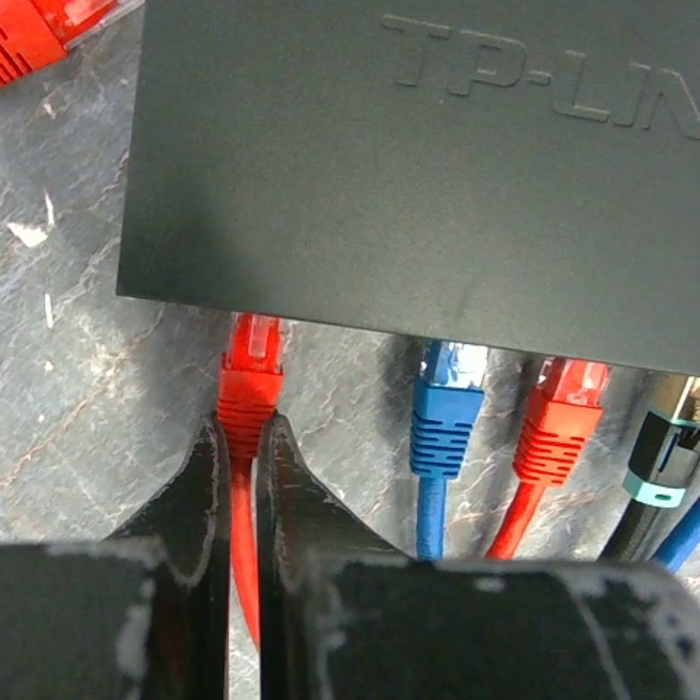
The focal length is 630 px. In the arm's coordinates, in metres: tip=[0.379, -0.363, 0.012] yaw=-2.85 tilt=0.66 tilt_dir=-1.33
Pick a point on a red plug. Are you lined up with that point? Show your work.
Red plug: at (253, 371)
Spot straight below the gripper: (247, 425)
Gap right in the image ≈ 0.001 m
Gap up in the image ≈ 0.017 m
Image right, in the arm's axes = (cos(yaw), sin(yaw)) = (cos(-2.85), sin(-2.85)) = (-0.958, -0.287)
Image up, in the arm's axes = (-sin(yaw), cos(yaw)) = (0.287, -0.958)
Move = gap right × image right + gap up × image up = 0.001 × (-0.958, -0.287) + 0.017 × (0.287, -0.958) = (0.004, -0.017) m
New position = tip + move = (0.379, -0.363) + (0.004, -0.017) = (0.383, -0.380) m
Length of the move = √(0.004² + (-0.017)²) = 0.017 m
Lined up (within 0.02 m)? 0.017 < 0.02, so yes
